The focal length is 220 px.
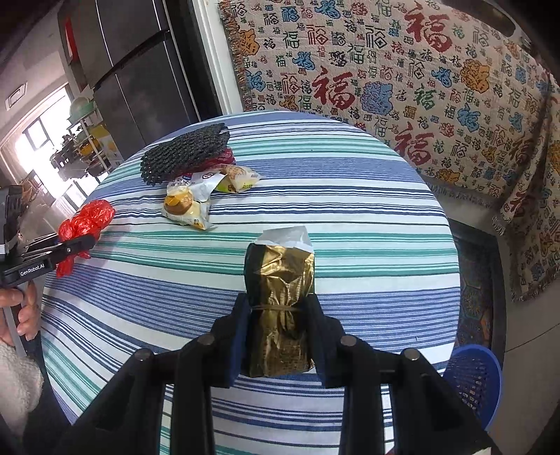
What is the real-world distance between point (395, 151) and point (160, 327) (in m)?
0.658

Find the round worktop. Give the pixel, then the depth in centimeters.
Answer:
[350,196], 23.1 centimeters

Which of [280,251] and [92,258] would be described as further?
[92,258]

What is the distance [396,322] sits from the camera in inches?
5.66

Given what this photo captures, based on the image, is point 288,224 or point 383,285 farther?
point 288,224

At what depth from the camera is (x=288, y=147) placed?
12.14 inches

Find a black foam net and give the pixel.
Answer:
(182,154)

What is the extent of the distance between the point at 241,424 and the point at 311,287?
0.377 feet

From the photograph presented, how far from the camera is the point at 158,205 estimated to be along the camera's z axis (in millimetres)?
268

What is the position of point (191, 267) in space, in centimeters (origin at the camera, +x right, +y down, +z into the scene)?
(-8.3, 2.5, 19.8)

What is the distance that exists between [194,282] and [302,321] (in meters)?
0.120

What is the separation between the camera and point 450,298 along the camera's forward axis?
0.472 ft

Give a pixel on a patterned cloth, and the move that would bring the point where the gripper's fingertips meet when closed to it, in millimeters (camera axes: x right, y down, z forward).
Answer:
[403, 80], offset (306, -426, 210)

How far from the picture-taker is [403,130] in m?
0.447

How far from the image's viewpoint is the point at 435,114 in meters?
0.363

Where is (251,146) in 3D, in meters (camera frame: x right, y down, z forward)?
(-0.039, -0.153, 0.321)

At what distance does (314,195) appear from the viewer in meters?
0.237

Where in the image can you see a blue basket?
(473, 382)

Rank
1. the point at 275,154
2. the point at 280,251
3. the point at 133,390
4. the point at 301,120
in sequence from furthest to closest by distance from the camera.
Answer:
the point at 301,120 → the point at 275,154 → the point at 280,251 → the point at 133,390

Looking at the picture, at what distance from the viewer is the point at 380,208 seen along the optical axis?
0.707 feet

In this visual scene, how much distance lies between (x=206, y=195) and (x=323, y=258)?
0.142 m

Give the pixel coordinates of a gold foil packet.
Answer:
(280, 297)
